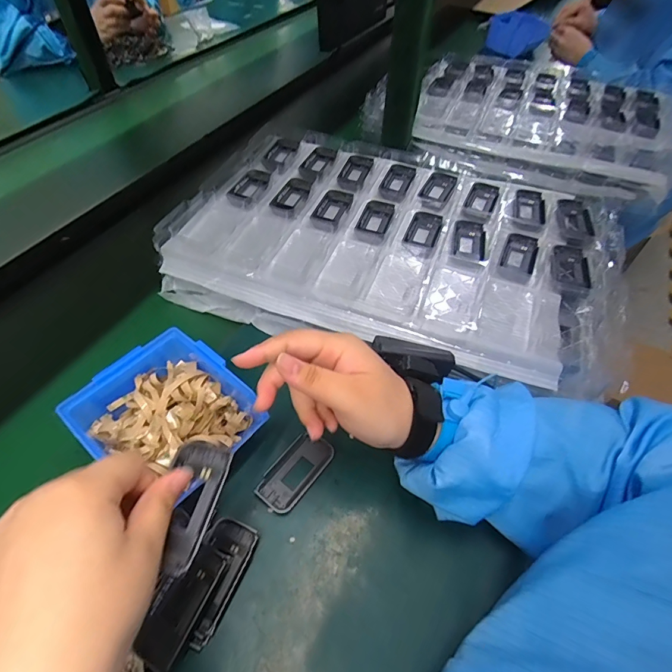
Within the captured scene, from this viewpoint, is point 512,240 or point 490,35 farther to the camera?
point 490,35

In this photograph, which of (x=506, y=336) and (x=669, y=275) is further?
(x=669, y=275)

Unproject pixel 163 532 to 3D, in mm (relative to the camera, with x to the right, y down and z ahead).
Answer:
(-94, 107, 217)

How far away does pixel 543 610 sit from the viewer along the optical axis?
23.9 centimetres

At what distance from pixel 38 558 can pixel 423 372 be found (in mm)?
262

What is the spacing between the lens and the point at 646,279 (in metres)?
1.506

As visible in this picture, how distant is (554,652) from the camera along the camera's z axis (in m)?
0.217

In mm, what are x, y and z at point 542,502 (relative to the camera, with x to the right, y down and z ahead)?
(164, 132, 316)

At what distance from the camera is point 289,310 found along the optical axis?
42.9cm

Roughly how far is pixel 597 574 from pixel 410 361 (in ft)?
0.585

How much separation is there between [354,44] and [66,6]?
2.420ft

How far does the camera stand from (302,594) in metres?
0.312

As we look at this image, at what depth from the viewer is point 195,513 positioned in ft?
0.811

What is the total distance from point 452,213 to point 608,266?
18.1 centimetres

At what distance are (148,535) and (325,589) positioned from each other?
170mm

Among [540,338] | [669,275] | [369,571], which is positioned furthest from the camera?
[669,275]

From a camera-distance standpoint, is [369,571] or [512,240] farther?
[512,240]

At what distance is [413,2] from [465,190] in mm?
254

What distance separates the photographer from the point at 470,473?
280 mm

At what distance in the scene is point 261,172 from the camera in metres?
0.556

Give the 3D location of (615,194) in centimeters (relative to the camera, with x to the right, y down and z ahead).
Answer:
(44.7, -22.7, 63.6)

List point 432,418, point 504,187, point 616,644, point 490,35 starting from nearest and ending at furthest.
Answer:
point 616,644
point 432,418
point 504,187
point 490,35

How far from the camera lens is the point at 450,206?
0.513 m
